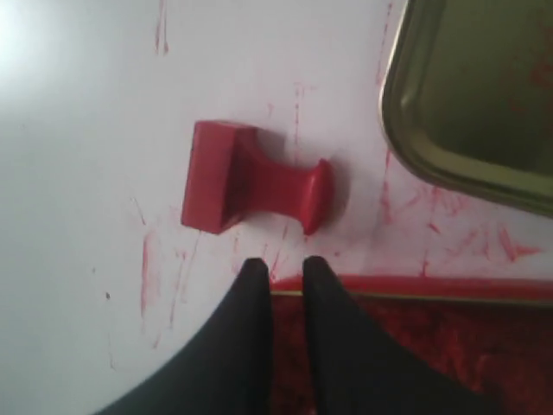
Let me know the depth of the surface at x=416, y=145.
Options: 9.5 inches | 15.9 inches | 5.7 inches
5.7 inches
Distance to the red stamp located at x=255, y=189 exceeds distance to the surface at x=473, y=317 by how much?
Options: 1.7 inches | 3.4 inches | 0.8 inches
1.7 inches
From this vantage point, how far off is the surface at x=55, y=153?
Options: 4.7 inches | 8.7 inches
8.7 inches
